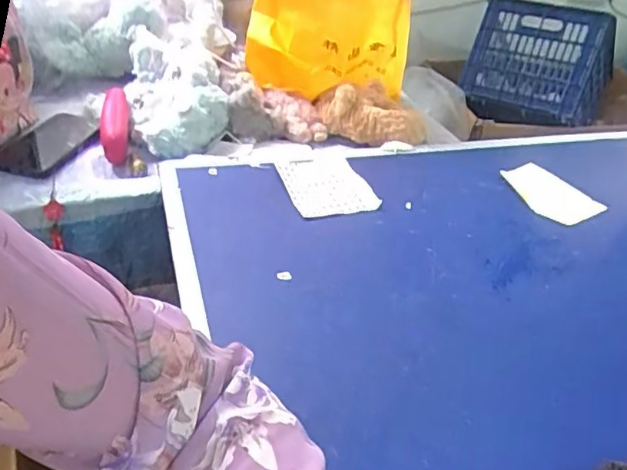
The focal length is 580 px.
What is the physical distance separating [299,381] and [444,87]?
1.220 m

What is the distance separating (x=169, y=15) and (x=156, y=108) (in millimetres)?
275

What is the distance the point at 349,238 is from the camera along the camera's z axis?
2.019 feet

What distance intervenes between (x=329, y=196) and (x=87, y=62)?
0.483 meters

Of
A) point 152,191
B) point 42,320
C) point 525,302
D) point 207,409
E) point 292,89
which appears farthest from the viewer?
point 292,89

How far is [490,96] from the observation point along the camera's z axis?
1594 millimetres

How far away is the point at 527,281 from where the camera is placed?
1.958ft

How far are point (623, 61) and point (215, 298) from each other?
2.098 meters

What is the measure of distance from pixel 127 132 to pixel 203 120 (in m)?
0.106

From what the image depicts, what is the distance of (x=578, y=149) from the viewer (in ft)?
2.725

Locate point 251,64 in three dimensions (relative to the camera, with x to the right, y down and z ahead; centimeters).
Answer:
(-8.9, -24.6, 84.0)

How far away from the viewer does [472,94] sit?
1606 millimetres

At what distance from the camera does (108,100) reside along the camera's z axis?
0.766 metres

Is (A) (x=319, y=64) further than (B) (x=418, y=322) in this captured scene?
Yes

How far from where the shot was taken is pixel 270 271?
1.878 ft

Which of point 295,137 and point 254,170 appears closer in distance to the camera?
point 254,170

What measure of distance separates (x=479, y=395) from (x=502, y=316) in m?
0.107

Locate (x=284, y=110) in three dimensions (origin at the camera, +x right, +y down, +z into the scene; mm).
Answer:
(-42, -180, 838)

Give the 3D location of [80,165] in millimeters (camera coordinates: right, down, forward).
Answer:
(-291, -87, 725)

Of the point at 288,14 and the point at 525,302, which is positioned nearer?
the point at 525,302

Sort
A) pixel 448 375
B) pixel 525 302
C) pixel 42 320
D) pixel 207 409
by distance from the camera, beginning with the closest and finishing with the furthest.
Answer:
pixel 42 320, pixel 207 409, pixel 448 375, pixel 525 302

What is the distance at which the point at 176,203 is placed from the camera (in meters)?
0.635

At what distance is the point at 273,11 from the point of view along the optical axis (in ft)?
2.720
